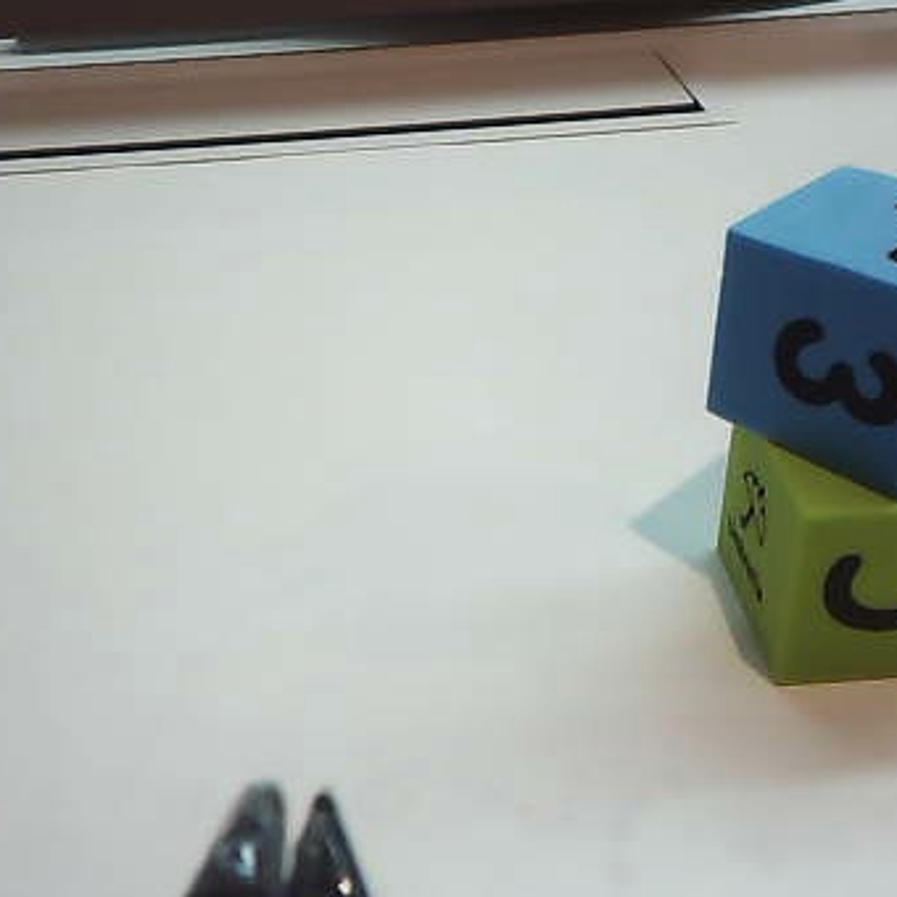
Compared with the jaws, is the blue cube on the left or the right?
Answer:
right
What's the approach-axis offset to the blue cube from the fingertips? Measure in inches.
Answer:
roughly 6.2 inches
